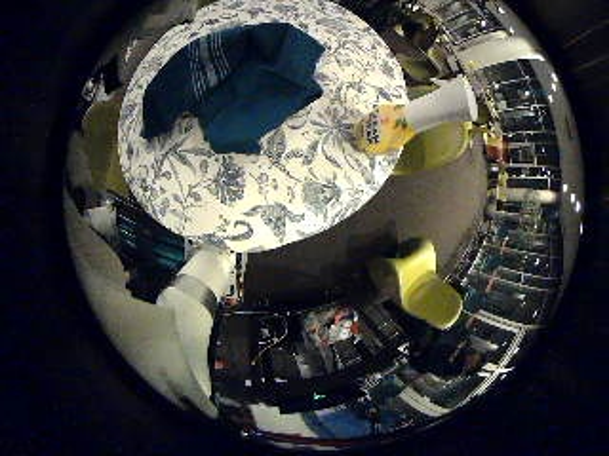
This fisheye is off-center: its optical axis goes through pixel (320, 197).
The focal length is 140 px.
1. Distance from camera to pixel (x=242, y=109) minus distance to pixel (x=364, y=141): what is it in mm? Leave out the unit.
-113
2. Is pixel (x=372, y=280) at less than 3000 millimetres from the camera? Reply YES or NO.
YES
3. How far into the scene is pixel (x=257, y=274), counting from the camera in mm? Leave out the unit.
1047
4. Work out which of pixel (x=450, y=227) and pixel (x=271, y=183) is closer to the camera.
pixel (x=271, y=183)
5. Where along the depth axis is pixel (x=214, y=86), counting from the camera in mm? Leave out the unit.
167
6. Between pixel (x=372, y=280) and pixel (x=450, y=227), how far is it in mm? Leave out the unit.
1858
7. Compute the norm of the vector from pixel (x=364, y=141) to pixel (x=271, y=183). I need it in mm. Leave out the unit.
217
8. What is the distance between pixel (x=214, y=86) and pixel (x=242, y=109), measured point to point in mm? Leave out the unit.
76
